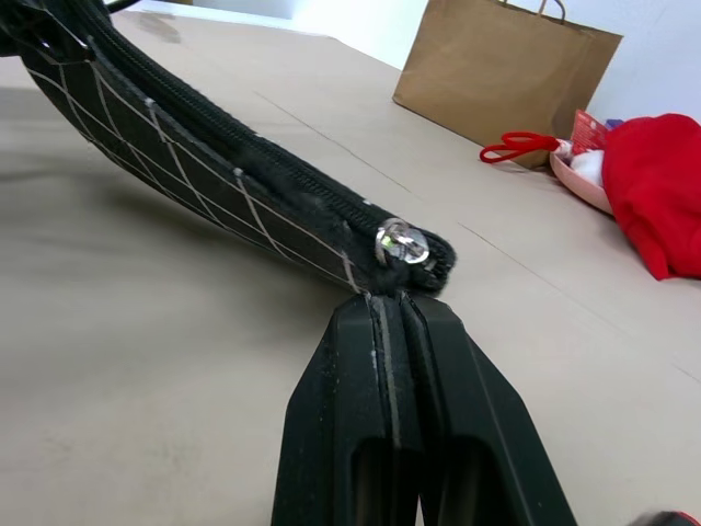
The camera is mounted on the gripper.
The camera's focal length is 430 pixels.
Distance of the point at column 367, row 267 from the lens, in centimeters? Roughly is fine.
11 centimeters
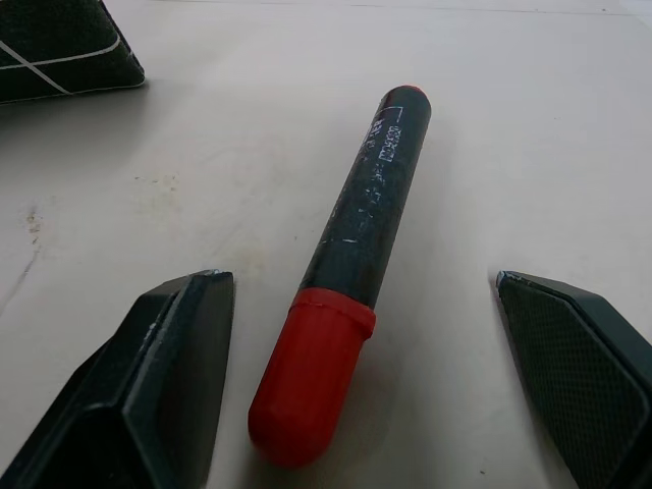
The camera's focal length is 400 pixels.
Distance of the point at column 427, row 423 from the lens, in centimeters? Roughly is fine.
8 centimeters
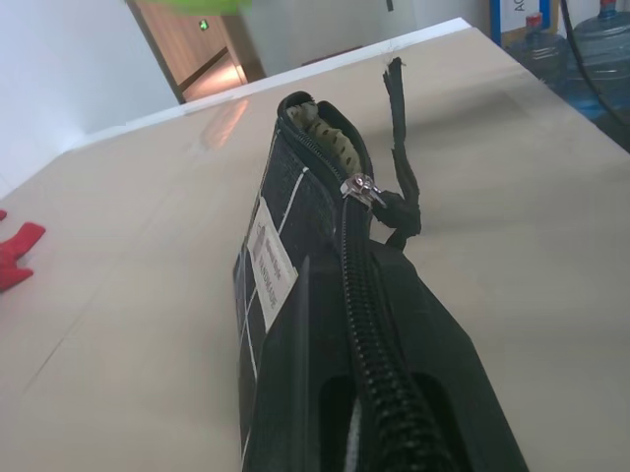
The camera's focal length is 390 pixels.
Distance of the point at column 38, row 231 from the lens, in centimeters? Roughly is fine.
48 centimeters
